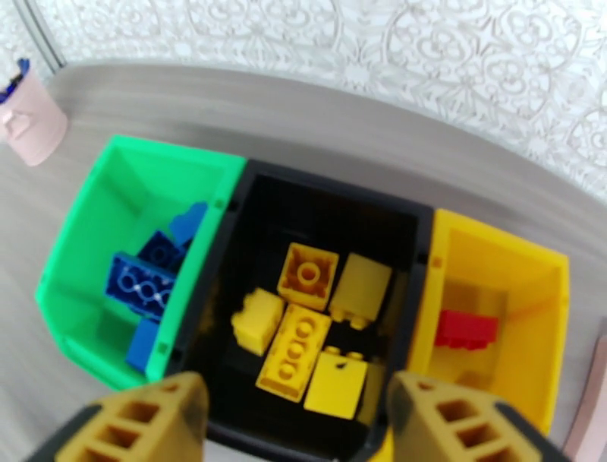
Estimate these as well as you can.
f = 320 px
In a per-half count of items, which half's total, left or right, does the red brick at pixel (x=466, y=328) add to?
=> Right.
If this photo were printed on thin paper, held up to a light and viewed from the back, on which side would the red brick at pixel (x=466, y=328) be: right or left?
=> Left.
